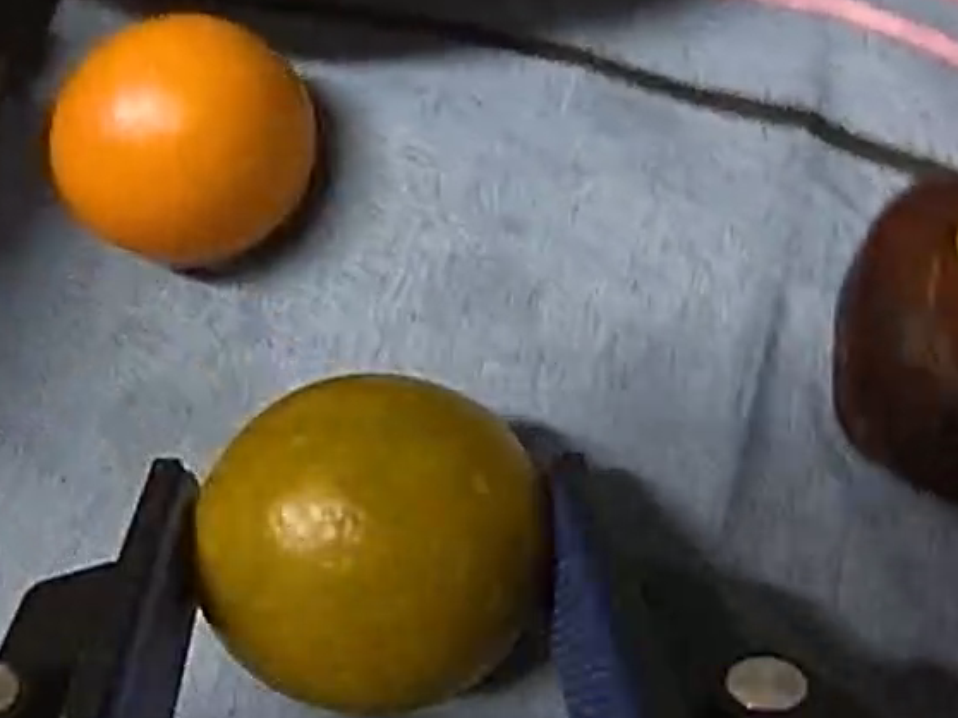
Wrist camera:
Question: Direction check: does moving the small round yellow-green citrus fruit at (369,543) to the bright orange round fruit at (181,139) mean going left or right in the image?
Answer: left

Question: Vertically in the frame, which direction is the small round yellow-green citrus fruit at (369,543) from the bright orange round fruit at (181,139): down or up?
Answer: down

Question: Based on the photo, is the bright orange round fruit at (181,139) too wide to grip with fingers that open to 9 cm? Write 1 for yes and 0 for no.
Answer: 0

